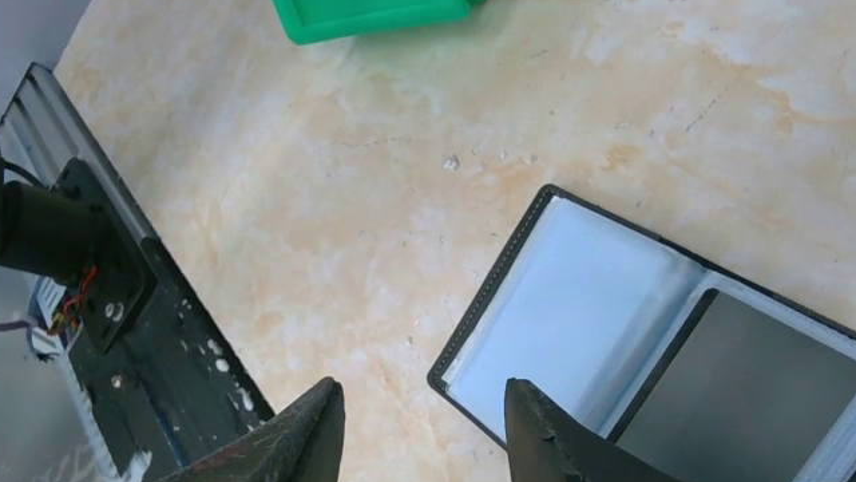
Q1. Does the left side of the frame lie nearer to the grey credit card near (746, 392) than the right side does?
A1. no

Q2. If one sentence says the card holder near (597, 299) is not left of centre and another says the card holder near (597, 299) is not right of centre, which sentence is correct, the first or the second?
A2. the first

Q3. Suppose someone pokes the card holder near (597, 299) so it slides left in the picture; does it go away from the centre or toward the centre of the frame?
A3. toward the centre

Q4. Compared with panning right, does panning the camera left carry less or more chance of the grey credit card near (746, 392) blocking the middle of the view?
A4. less

